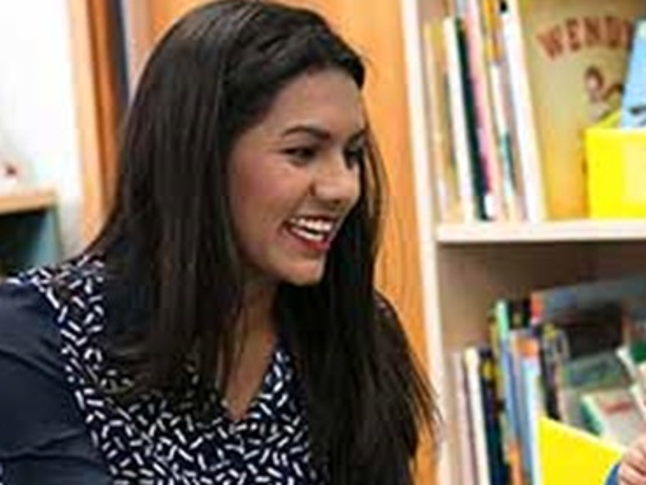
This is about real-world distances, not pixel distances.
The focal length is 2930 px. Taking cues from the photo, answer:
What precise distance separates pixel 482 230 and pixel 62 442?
4.54 ft

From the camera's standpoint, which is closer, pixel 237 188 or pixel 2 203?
pixel 237 188

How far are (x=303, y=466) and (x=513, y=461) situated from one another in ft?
4.19

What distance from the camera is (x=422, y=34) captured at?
12.1 feet

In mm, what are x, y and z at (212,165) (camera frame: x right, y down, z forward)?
(-90, -63, 2403)

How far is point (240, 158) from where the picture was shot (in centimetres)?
241

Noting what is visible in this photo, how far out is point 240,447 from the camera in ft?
7.98

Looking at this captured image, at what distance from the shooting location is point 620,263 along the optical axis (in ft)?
12.9

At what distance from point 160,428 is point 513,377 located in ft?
4.50

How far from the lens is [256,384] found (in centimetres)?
246

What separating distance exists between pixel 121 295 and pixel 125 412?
0.10 metres

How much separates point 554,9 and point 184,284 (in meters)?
1.36

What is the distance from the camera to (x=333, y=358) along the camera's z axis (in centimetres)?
251

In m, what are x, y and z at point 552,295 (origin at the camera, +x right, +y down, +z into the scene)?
(0.29, 0.07, 3.72)

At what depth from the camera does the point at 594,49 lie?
3.70 m

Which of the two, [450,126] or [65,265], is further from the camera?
[450,126]

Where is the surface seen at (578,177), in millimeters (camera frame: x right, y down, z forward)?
(322, -81, 3680)

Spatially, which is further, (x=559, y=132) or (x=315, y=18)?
(x=559, y=132)

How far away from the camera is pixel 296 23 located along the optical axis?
2.45 m

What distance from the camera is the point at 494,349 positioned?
373cm

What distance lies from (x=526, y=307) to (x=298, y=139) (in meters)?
1.37
